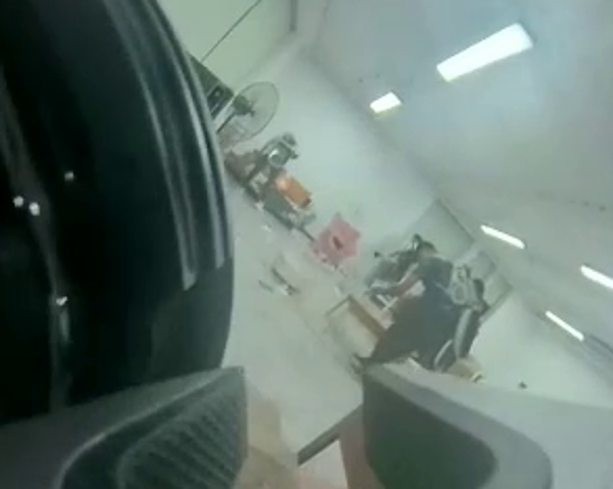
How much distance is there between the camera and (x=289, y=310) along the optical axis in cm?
296.0

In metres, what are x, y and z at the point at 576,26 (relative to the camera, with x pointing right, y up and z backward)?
(1.828, 1.436, -1.439)

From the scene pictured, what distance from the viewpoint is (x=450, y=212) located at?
6.184 metres

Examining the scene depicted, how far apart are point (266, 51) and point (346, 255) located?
12.619ft

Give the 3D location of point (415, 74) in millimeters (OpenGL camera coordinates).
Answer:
(1484, 2301, -3792)

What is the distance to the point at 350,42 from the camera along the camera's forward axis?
14.395 feet

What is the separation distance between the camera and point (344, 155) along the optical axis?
5702 millimetres

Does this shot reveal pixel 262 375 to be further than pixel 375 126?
No

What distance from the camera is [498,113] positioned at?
10.163ft

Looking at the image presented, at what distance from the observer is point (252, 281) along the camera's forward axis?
2826 mm

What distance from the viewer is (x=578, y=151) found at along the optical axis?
2463mm

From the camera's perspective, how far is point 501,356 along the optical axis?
5.812 meters

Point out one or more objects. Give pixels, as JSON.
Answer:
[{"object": "door", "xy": [36, 193]}]

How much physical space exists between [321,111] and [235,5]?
3.036m

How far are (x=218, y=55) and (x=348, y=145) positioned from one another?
3.040 meters

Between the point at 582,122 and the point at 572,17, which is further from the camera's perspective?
the point at 582,122

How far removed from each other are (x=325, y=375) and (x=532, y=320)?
19.500ft

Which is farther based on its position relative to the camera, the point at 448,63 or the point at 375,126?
the point at 375,126
